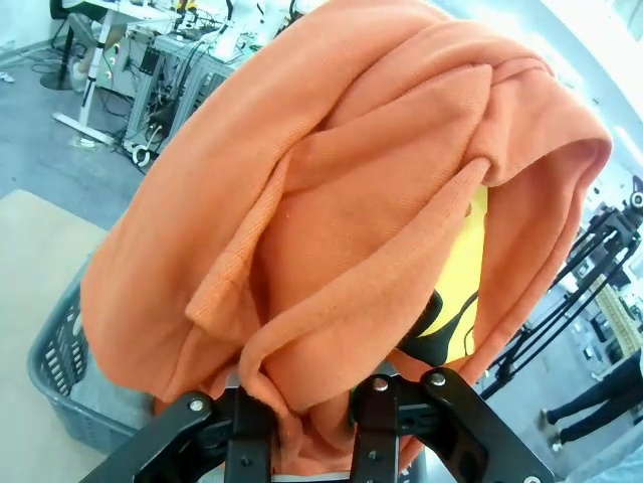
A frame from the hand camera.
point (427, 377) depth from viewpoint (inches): 4
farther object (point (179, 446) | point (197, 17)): point (197, 17)
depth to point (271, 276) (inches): 4
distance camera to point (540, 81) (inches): 3
